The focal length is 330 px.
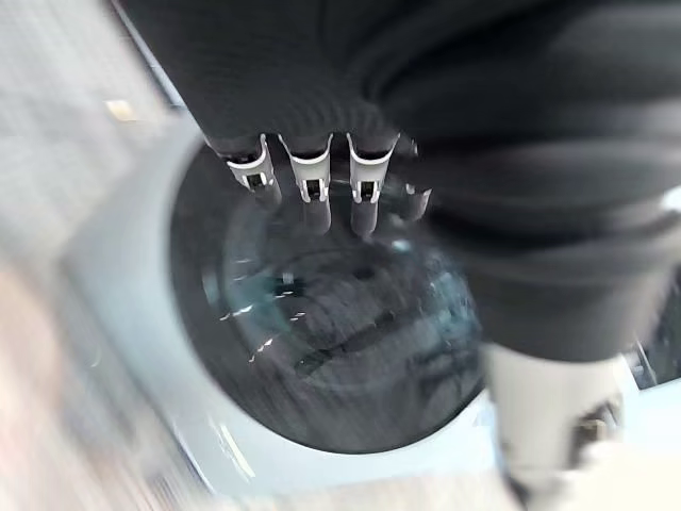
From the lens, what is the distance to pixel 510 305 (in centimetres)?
9.9

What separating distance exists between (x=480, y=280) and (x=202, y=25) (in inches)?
3.52

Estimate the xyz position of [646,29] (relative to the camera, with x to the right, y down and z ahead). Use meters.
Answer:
(0.041, -0.034, 0.045)

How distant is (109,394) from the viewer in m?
0.47

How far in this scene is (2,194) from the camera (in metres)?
0.46

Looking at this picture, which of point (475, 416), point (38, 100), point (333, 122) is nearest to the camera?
point (333, 122)

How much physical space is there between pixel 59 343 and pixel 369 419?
1.386ft

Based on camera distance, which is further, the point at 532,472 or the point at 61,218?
the point at 61,218

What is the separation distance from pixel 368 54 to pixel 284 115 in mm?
38

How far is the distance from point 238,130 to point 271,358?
0.39 metres

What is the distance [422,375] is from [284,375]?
0.591 ft

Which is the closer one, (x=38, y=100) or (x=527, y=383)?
(x=527, y=383)

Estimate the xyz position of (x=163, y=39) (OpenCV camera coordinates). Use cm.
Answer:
(-3.7, -4.7, 6.7)

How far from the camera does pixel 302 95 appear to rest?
80 mm

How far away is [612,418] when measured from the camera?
0.17m

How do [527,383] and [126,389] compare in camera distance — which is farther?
[126,389]

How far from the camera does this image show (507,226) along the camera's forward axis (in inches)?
3.18

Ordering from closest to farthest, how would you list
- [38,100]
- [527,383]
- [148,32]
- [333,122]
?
1. [148,32]
2. [333,122]
3. [527,383]
4. [38,100]

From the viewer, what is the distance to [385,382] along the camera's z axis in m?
0.41

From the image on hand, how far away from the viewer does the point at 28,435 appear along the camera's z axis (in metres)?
0.38

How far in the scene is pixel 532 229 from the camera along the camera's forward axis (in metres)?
0.08

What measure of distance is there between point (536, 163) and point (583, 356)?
12.2 cm

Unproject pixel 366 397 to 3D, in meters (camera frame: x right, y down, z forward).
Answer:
(0.023, 0.154, 0.418)
